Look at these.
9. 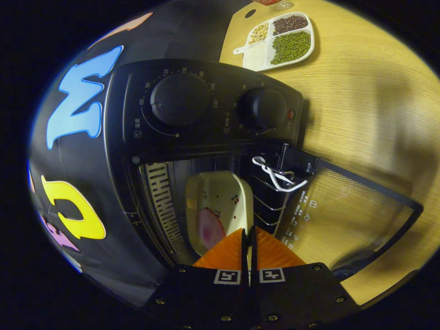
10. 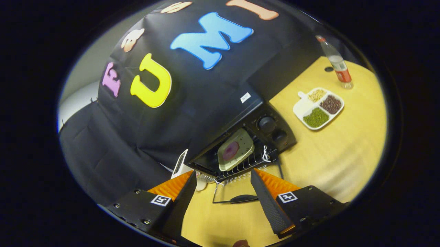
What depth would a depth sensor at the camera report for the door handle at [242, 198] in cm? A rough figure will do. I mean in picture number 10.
24 centimetres
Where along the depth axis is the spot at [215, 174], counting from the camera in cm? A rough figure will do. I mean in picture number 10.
38 centimetres
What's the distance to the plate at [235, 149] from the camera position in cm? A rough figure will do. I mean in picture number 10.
38 centimetres
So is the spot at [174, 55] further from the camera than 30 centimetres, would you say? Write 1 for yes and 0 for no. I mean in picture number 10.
1
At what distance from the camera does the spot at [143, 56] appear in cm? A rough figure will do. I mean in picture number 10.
42 centimetres
